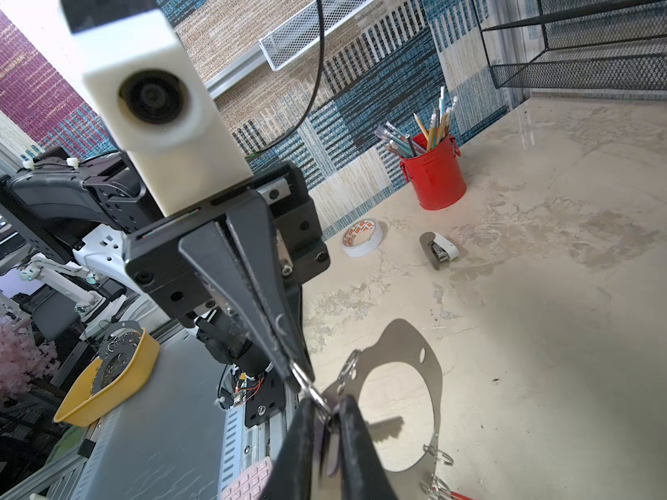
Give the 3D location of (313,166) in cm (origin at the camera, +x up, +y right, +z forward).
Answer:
(19.2, -5.1, 69.3)

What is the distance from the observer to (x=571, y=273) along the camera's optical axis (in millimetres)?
341

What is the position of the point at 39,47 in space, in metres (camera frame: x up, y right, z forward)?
(0.337, -0.524, 0.486)

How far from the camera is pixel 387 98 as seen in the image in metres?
0.657

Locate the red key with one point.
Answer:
[452,495]

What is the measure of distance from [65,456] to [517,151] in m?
1.176

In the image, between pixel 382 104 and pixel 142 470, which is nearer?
pixel 142 470

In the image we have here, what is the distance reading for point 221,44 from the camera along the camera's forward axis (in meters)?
0.540

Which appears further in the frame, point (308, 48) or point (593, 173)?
point (308, 48)

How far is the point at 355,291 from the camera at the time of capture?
1.714 ft

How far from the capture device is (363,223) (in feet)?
2.045

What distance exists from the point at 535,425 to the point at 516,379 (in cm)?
4.1

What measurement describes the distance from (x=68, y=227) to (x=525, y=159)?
734 mm

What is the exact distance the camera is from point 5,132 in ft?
1.731

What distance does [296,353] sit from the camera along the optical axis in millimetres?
110

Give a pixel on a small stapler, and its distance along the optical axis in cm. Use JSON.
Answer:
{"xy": [440, 251], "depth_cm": 44.8}

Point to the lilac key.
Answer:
(334, 452)

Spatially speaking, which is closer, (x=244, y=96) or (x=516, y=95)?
(x=244, y=96)

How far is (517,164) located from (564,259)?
0.773 ft

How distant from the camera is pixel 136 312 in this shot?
908mm
